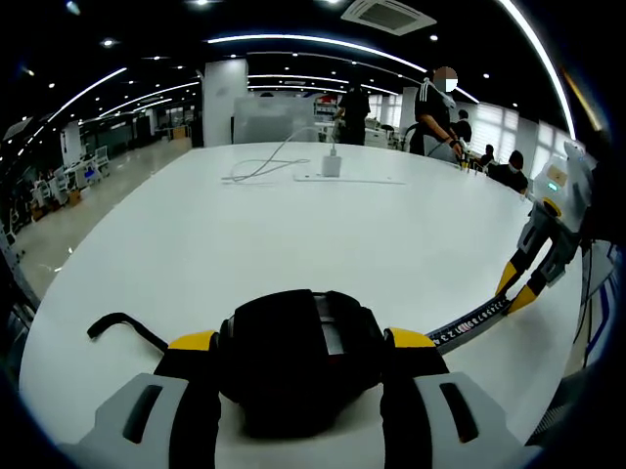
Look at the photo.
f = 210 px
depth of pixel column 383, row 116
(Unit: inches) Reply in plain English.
Pixel column 383, row 116 has a depth from the camera of 204.5 inches.

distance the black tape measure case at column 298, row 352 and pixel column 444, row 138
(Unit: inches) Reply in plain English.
The estimated distance from pixel column 444, row 138 to the black tape measure case at column 298, row 352 is 60.6 inches.

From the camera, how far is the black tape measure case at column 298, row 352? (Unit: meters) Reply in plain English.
The black tape measure case at column 298, row 352 has a depth from the camera of 0.065 meters.

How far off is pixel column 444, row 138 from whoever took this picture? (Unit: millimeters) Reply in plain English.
From the viewpoint of this photo, pixel column 444, row 138 is 1065 millimeters away.

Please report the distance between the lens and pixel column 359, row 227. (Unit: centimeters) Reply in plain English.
In this image, the depth of pixel column 359, row 227 is roughly 30.7 centimeters.

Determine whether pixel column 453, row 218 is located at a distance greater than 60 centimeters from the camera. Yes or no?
No

